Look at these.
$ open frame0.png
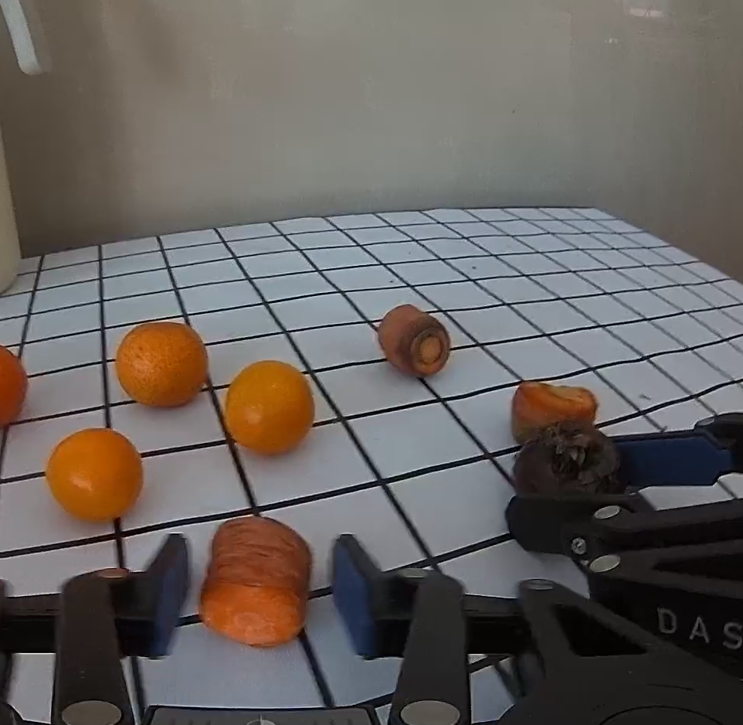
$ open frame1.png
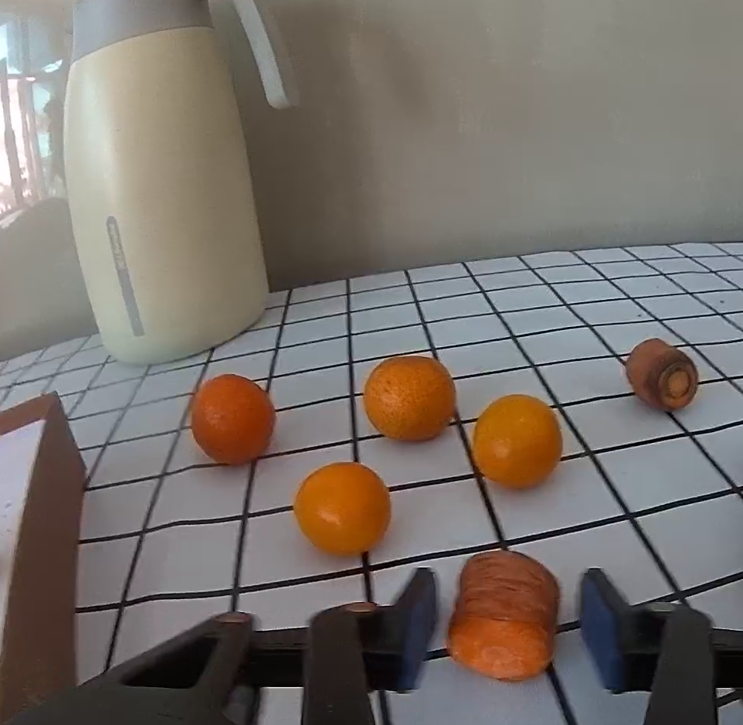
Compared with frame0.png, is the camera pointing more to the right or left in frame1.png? left
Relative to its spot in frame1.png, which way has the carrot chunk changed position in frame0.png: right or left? left
